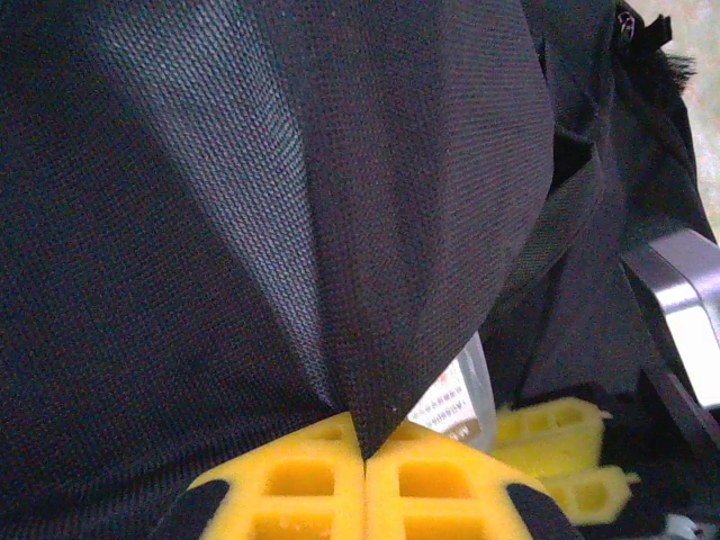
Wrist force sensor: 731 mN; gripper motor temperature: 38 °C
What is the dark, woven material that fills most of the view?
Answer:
Black fabric
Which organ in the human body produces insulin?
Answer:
Insulin is produced by the pancreas.
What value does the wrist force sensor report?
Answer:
The wrist force sensor reports 731 mN.
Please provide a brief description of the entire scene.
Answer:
A gripper with two openwork fingers is pinching a fold of black woven fabric. Beside the fold, a transparent item with a printed label is partly visible, along with some yellow pieces. A shiny silver object lies at the right edge, and a pale surface shows in the upper right corner.
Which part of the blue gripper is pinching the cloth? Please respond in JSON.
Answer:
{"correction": "The gripper is yellow, not blue.", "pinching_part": "the tips of its two fingers"}
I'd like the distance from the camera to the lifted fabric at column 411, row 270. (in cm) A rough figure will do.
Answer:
Maybe 8 cm.
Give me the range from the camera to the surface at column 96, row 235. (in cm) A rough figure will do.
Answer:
Estimated at 8 cm.
